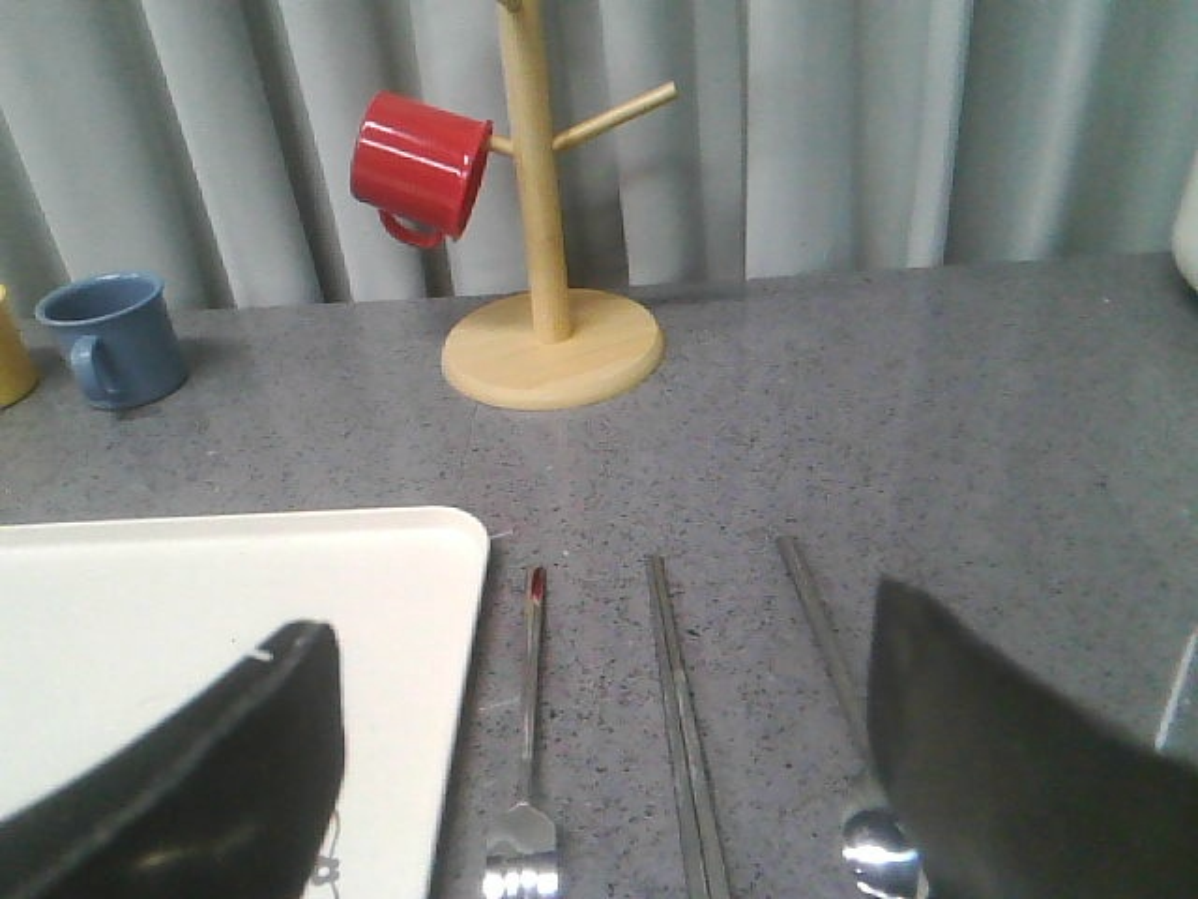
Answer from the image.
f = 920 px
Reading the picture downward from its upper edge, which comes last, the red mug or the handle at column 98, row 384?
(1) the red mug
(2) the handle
(2)
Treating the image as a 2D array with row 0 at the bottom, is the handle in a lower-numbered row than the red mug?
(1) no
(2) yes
(2)
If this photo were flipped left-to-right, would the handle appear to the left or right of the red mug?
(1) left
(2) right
(2)
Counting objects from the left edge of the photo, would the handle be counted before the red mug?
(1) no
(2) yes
(2)
